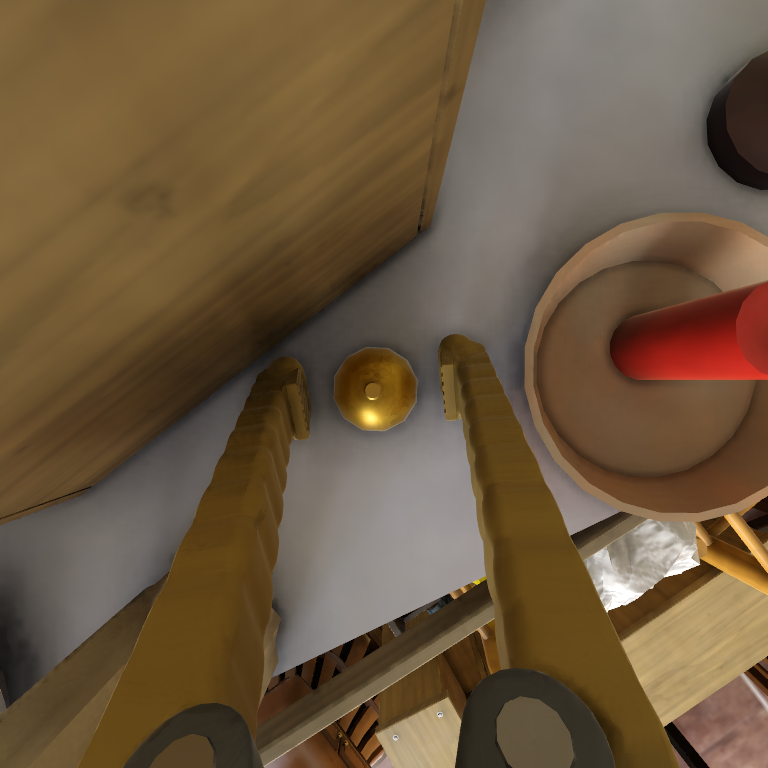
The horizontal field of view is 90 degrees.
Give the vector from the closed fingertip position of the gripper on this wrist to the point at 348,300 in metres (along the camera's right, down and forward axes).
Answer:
(-0.017, -0.053, 0.023)

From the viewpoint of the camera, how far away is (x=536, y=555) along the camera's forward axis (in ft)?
0.26

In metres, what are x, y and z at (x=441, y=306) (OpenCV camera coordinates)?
(0.038, -0.051, 0.255)

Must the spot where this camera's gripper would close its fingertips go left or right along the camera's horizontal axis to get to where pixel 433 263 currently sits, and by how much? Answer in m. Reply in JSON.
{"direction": "right", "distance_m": 0.039}

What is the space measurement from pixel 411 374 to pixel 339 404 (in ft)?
0.15

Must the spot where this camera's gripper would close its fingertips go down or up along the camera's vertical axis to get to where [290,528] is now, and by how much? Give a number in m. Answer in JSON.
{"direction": "down", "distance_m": 0.100}

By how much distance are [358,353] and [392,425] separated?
0.05m

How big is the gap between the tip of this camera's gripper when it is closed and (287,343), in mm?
67

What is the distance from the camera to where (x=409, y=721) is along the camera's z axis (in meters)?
0.76

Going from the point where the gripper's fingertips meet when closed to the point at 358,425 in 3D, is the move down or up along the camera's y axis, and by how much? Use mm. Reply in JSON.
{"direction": "down", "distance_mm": 26}

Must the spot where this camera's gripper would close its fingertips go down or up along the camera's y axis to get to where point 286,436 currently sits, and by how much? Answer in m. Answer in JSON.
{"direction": "down", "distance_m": 0.028}

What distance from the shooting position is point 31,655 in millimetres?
263

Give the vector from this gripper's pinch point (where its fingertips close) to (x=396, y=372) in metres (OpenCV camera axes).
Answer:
(0.013, -0.004, -0.023)

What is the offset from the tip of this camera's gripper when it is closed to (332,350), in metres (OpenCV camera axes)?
(-0.028, -0.020, 0.023)

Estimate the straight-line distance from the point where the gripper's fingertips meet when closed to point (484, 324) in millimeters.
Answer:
84

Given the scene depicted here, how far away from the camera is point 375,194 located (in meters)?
0.16

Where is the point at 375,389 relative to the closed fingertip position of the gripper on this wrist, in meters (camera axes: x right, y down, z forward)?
(0.002, 0.005, -0.034)

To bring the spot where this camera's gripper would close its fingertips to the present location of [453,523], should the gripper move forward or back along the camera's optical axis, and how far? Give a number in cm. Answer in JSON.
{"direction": "forward", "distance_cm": 2.2}

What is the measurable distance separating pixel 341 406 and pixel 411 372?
45 mm

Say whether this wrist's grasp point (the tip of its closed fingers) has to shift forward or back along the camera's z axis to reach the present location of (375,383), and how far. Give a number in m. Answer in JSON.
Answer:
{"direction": "back", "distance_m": 0.034}
